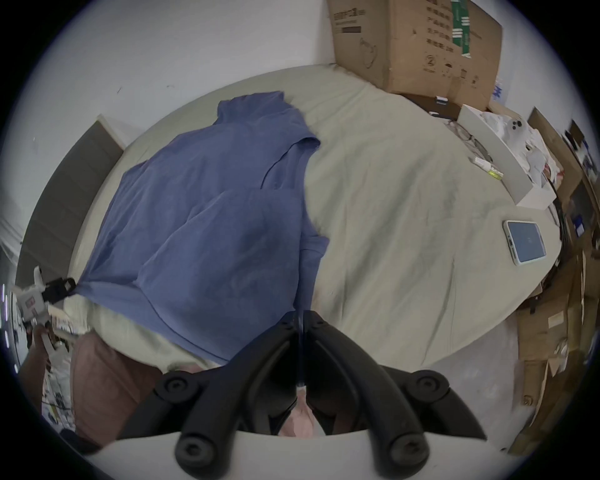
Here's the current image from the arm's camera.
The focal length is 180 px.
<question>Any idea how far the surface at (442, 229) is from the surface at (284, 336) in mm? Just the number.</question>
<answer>206</answer>
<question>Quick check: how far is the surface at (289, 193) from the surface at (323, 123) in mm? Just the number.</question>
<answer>180</answer>
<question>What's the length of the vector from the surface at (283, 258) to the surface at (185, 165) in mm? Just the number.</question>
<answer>271</answer>
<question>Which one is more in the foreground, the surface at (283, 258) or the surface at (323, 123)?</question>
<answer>surface at (283, 258)</answer>
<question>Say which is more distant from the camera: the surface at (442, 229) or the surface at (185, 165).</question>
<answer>surface at (185, 165)</answer>
